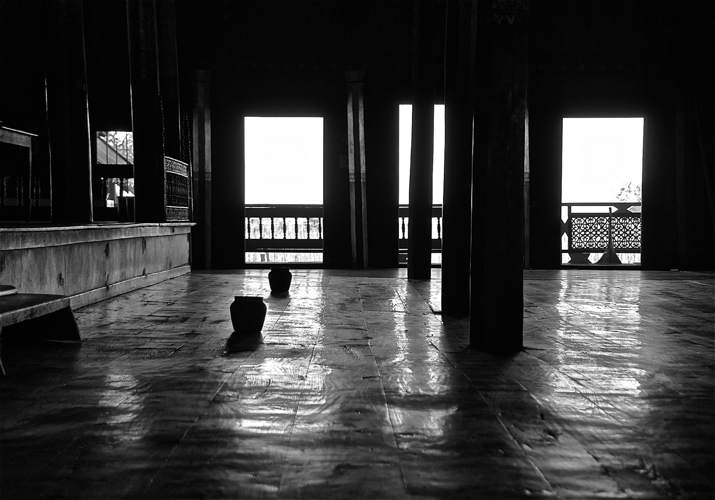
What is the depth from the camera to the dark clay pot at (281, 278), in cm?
625.4
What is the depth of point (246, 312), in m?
3.932
